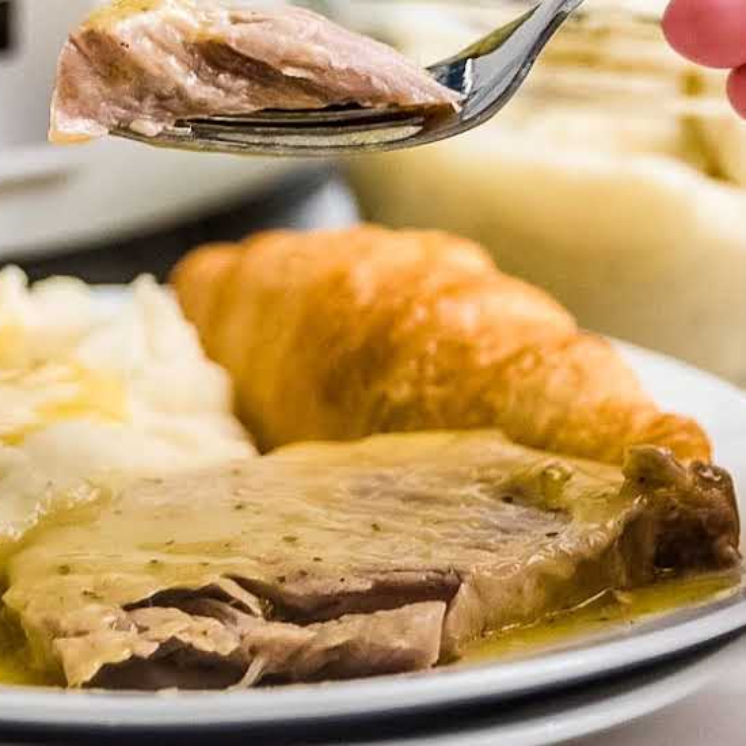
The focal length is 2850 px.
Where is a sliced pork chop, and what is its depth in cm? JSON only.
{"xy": [353, 558], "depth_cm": 56.0}
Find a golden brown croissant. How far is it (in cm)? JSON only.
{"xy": [410, 347], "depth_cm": 67.1}
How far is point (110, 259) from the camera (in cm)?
85.2
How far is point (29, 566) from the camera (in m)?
0.562
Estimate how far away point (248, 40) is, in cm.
58.2
